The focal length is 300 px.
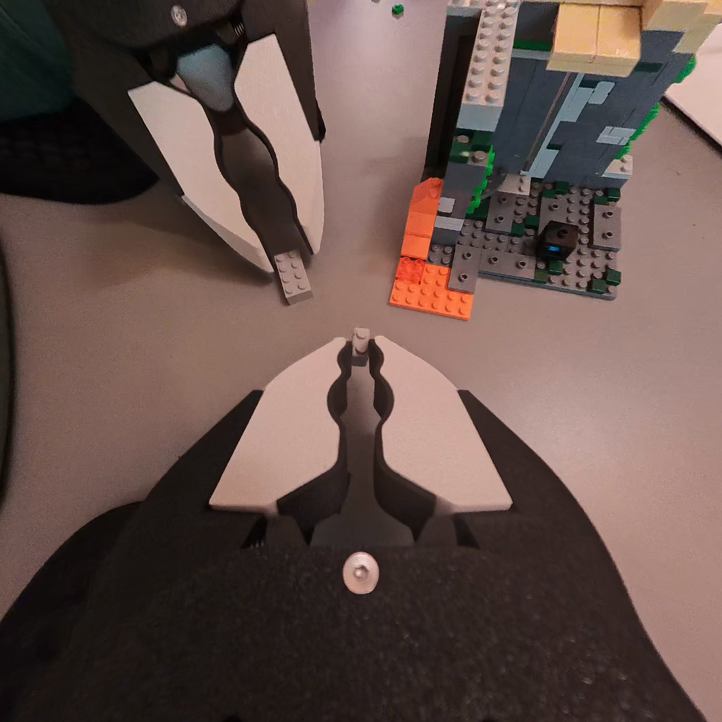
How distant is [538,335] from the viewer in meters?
0.175

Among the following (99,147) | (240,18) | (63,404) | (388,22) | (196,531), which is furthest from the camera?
(388,22)

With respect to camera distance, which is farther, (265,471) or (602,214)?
(602,214)

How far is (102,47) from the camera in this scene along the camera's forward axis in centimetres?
12.1

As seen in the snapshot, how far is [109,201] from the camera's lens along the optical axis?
0.223m

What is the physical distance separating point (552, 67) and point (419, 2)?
269mm

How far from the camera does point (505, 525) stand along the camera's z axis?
0.197 feet

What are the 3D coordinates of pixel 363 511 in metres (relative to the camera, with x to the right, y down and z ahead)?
(0.001, 0.075, 0.151)

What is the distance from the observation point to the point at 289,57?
0.135 meters

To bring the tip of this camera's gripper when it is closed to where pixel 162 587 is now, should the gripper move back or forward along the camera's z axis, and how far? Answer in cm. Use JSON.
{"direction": "back", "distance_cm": 9.3}

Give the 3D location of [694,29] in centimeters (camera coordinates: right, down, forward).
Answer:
(14.2, -14.1, 12.9)

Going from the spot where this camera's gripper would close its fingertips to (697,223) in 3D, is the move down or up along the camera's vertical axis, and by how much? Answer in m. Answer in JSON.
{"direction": "up", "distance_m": 0.079}

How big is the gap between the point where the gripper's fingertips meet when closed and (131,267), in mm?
177

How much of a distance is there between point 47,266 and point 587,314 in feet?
1.164

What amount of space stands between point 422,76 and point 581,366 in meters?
0.265

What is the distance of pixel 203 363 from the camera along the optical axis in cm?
18.1

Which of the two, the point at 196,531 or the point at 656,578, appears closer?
the point at 196,531

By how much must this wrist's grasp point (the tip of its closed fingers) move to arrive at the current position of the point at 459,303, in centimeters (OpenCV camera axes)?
(5.9, -2.6, 3.7)

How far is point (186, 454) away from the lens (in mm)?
74

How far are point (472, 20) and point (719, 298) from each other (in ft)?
0.664

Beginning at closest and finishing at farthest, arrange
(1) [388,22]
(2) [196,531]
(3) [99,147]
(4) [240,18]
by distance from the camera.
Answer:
(2) [196,531]
(4) [240,18]
(3) [99,147]
(1) [388,22]

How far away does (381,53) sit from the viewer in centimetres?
26.6

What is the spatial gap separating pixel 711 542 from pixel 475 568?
0.175 metres

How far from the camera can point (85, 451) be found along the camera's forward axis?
167mm

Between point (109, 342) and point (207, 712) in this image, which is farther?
point (109, 342)

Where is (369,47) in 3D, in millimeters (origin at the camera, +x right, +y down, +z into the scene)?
(8, -278, 269)

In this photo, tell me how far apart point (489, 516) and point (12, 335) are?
11.23 inches
